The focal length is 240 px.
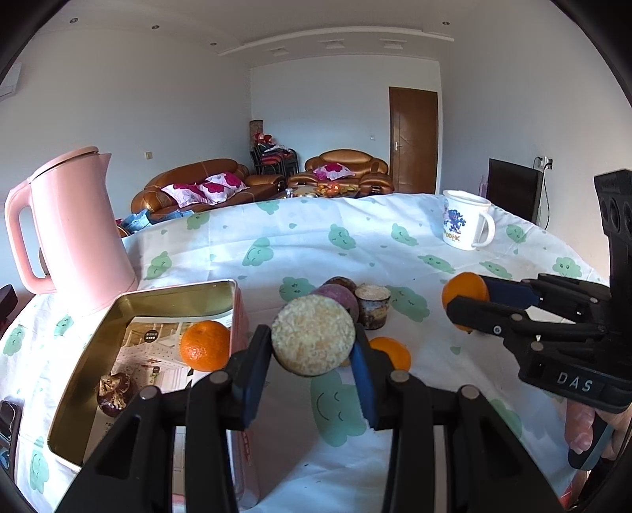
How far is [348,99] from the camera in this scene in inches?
135.03

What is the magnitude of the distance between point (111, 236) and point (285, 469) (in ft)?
1.12

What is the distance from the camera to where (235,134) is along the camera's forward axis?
11.814ft

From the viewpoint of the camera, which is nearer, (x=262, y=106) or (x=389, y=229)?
(x=389, y=229)

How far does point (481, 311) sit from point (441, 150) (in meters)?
4.58

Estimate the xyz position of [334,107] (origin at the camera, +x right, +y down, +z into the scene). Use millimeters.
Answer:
(442, -2869, 3554)

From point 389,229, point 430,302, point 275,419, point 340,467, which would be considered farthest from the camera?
point 389,229

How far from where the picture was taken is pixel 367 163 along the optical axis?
11.466 ft

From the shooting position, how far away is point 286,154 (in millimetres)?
3840

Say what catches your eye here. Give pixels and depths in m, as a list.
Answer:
- tin box (173, 292): 0.224 m

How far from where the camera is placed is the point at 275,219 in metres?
0.42

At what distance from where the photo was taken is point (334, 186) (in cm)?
211.6

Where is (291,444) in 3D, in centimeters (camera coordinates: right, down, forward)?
(-1.2, 11.7, 13.0)

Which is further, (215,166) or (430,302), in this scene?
(215,166)

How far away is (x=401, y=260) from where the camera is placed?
34.2cm

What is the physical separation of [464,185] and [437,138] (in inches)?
48.98

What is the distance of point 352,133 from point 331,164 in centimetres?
95.1

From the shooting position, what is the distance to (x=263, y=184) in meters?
3.23
